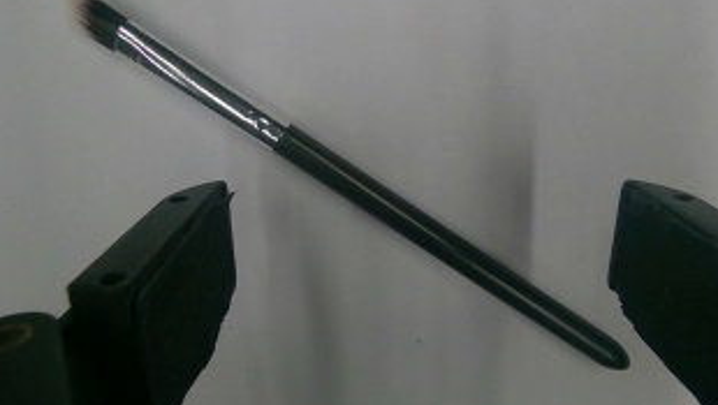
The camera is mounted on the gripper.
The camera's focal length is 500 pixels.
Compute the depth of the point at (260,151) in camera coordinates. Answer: Looks like 11.9 centimetres.
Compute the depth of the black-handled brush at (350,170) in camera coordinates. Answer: Looks like 11.8 centimetres.
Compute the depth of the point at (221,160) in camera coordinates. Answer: Looks like 11.9 centimetres.
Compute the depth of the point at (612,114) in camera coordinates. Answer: Looks like 11.6 centimetres.
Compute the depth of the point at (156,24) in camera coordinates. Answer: Looks like 11.2 centimetres.
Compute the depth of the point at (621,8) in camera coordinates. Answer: Looks like 11.0 centimetres.
